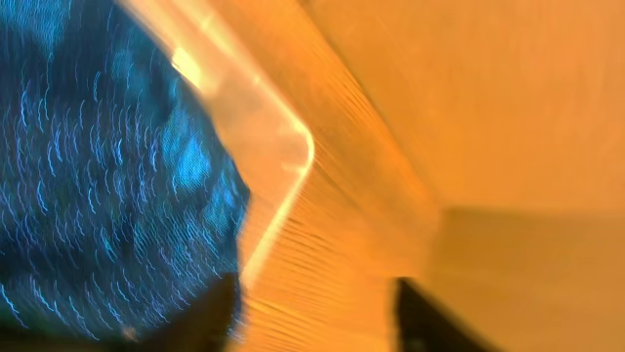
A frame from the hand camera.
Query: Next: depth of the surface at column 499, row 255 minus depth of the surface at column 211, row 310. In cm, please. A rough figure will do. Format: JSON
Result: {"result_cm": 66}
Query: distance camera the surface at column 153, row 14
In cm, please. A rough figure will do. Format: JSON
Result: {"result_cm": 30}
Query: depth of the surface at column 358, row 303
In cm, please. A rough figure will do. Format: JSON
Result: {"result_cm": 61}
